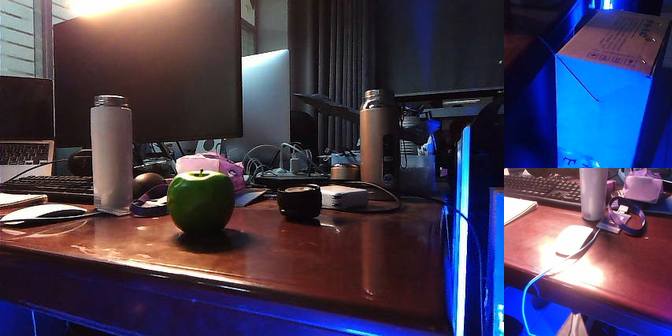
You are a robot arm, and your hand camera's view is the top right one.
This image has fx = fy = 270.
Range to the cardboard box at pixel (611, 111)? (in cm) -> About 32.9 cm.
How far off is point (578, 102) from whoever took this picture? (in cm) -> About 34.2 cm.
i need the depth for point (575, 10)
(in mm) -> About 573 mm.
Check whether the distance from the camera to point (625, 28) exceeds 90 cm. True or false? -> False.
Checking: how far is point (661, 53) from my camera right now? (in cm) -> About 33.4 cm.
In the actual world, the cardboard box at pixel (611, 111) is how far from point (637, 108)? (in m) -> About 0.033 m.
